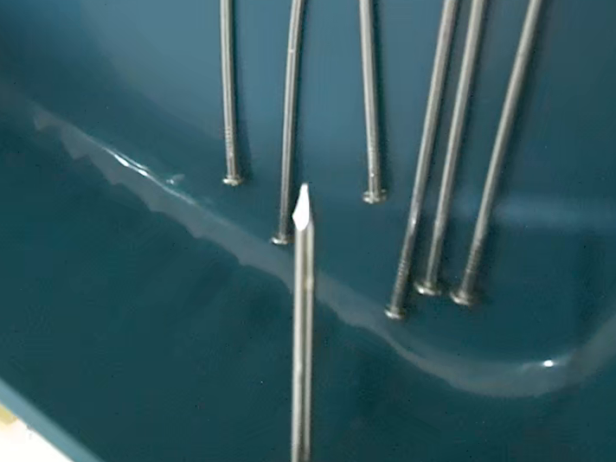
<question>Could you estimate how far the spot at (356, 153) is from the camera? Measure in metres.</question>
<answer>I'd estimate 0.138 metres.</answer>
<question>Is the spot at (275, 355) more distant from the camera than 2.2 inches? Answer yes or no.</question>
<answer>yes</answer>
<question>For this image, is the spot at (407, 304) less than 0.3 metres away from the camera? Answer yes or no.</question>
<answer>yes</answer>
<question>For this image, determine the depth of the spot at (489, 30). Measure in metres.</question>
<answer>0.117 metres.</answer>
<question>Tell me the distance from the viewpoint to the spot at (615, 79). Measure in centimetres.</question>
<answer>Looks like 11.0 centimetres.</answer>
